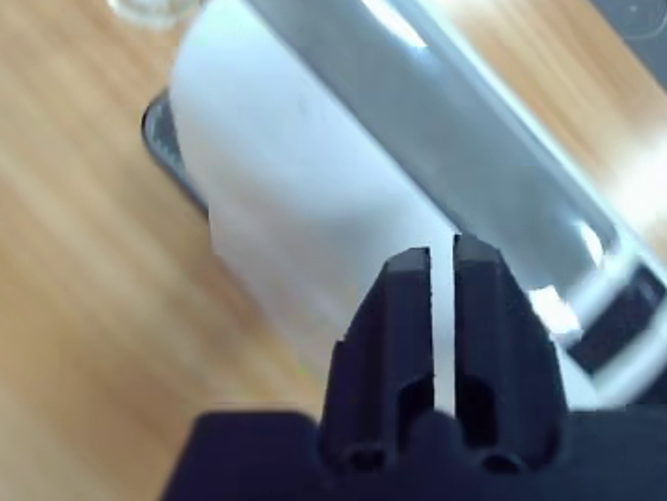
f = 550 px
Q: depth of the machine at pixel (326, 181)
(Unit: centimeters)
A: 18.9 cm
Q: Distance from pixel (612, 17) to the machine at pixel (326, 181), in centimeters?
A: 167.4 cm
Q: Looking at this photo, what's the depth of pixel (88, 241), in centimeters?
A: 36.9 cm
